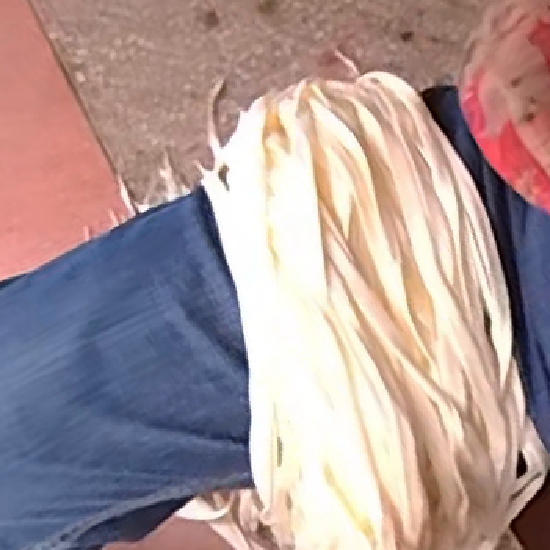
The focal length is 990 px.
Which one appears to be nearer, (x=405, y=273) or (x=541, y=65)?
(x=541, y=65)

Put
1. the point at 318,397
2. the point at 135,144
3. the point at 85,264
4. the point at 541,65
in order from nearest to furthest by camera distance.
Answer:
the point at 541,65
the point at 318,397
the point at 85,264
the point at 135,144

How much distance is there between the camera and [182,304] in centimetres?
42.1

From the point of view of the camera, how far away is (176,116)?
1.03 metres

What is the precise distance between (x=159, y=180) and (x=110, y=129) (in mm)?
84

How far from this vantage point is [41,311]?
0.43 m

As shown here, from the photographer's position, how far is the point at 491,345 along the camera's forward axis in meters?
0.41

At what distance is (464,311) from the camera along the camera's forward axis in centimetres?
40.9

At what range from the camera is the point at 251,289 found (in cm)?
41.0

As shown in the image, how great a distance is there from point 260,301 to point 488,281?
0.10 m

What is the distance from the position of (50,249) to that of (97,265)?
1.849ft

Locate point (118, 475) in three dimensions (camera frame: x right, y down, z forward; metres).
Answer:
(-0.069, 0.088, 0.445)

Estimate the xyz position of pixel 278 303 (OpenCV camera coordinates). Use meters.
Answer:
(0.001, 0.011, 0.398)

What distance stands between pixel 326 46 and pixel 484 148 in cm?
71.9

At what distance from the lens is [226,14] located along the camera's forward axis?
1083mm

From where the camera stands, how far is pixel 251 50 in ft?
3.47

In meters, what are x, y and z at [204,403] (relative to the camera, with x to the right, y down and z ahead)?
(-0.030, 0.055, 0.430)

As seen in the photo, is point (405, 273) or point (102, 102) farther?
point (102, 102)

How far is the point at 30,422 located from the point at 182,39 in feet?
2.38

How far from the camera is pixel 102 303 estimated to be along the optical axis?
1.390 feet

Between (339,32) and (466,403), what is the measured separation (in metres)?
0.73

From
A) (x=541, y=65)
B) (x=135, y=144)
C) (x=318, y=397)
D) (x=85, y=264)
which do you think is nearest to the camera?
(x=541, y=65)
